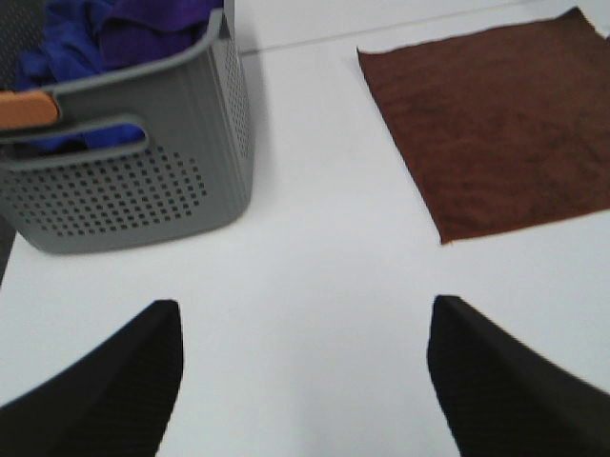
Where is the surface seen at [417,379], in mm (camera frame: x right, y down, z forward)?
(88, 132, 365)

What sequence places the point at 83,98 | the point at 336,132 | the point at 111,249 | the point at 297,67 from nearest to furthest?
1. the point at 83,98
2. the point at 111,249
3. the point at 336,132
4. the point at 297,67

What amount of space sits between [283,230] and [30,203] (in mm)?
228

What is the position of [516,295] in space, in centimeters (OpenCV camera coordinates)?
(18.0, 7.5, 40.1)

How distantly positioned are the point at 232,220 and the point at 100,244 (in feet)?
0.429

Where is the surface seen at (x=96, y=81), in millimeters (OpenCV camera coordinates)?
(-144, -88, 330)

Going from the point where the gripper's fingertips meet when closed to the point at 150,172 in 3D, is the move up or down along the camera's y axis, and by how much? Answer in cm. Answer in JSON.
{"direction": "up", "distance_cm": 6.2}

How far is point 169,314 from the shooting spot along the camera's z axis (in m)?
0.107

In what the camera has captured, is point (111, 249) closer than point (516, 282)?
No

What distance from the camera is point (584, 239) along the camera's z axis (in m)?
0.430

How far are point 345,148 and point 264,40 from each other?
0.282 meters

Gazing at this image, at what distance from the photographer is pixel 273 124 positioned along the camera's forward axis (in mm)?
591

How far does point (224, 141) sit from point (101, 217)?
138mm

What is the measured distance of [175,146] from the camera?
391 millimetres

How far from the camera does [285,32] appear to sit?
0.734m

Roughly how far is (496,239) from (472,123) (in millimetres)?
166

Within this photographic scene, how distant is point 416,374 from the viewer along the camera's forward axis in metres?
0.367

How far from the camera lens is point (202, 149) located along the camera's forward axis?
0.403 meters

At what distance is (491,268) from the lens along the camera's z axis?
1.380ft

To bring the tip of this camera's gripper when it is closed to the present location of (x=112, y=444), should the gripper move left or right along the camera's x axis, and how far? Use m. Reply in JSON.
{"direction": "left", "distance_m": 0.032}

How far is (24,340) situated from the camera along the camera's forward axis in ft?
1.396

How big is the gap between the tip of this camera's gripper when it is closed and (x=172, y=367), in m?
0.032

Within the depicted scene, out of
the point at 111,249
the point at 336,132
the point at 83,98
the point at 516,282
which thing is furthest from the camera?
the point at 336,132

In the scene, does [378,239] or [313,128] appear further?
[313,128]

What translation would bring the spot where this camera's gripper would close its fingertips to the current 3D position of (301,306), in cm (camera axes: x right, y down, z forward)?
(-0.1, 5.6, 29.7)

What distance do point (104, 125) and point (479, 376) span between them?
0.332 m

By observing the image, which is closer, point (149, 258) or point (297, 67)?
point (149, 258)
